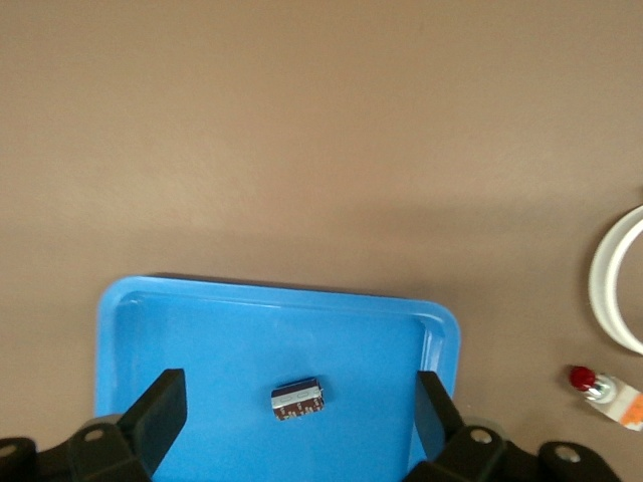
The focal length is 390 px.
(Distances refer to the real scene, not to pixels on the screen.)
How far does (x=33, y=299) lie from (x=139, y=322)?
0.338 ft

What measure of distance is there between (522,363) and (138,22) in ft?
1.632

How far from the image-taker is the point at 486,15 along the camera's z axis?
36.2 centimetres

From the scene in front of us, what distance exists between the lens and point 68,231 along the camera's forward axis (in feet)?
1.202

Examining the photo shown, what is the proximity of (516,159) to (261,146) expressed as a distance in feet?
0.810

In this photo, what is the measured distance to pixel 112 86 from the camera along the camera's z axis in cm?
35.5

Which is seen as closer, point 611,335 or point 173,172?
point 173,172

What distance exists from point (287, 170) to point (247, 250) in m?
0.086

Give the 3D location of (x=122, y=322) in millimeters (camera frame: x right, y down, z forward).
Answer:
(-190, 73, 364)

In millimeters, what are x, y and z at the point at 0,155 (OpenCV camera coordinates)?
(-299, -83, 357)

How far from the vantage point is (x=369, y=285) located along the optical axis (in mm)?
384

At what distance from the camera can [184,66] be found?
355 millimetres

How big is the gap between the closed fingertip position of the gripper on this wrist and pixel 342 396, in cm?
24.8

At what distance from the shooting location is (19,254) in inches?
14.43

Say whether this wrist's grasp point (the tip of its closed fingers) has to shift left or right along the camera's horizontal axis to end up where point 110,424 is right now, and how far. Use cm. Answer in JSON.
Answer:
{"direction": "left", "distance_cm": 5.2}

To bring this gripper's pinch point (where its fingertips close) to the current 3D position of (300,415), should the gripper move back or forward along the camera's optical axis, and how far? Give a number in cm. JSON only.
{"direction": "forward", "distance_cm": 19.4}

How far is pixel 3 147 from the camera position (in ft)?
1.168

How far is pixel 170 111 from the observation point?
35.9 centimetres

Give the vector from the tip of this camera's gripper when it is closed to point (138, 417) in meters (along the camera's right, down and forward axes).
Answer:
(-0.046, -0.011, -0.048)

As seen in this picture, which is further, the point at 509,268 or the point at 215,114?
the point at 509,268

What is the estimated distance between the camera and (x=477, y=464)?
0.305ft

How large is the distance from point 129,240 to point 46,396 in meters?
0.178

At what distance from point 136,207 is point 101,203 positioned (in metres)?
0.032

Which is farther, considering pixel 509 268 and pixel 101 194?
pixel 509 268

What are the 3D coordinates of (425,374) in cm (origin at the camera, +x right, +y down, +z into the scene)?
(3.8, 4.8, 14.6)
